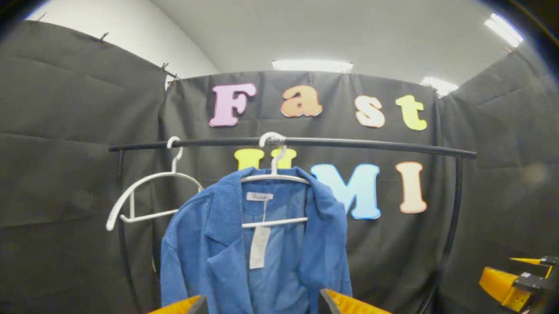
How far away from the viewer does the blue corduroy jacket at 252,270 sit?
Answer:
~14.9 inches
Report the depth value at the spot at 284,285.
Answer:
~16.8 inches
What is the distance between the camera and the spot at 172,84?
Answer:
~53.0 inches
